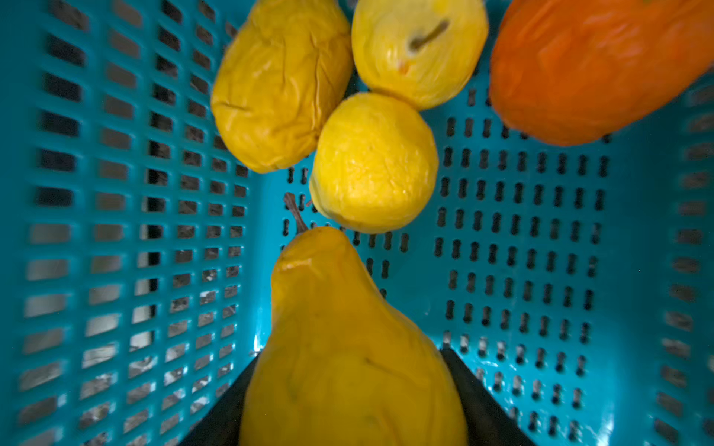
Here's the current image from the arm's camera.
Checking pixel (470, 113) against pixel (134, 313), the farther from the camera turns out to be pixel (470, 113).
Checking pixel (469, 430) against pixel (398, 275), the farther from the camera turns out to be pixel (398, 275).
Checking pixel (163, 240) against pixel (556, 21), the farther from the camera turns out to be pixel (163, 240).
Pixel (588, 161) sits 12 centimeters from the camera.
